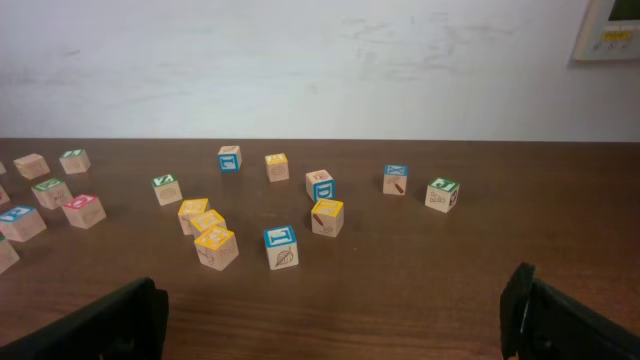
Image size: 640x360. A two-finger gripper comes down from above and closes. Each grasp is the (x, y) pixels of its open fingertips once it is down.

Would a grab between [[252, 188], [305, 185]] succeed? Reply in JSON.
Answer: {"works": false, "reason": "misses"}

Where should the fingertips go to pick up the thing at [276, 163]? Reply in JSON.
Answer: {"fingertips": [[252, 174], [303, 171]]}

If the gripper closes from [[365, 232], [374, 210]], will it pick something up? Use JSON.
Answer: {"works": false, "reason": "misses"}

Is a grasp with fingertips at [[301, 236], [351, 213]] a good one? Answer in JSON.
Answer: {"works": true}

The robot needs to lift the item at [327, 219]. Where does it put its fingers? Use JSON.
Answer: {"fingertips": [[307, 219], [349, 228]]}

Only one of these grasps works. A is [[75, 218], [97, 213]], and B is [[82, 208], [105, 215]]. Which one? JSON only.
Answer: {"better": "B", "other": "too_narrow"}

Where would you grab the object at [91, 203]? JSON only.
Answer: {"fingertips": [[60, 234], [111, 200]]}

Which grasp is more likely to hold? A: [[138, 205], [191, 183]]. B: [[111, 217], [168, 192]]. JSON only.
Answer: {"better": "A", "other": "finger_hits_object"}

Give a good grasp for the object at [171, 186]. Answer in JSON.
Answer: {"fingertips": [[147, 197], [189, 190]]}

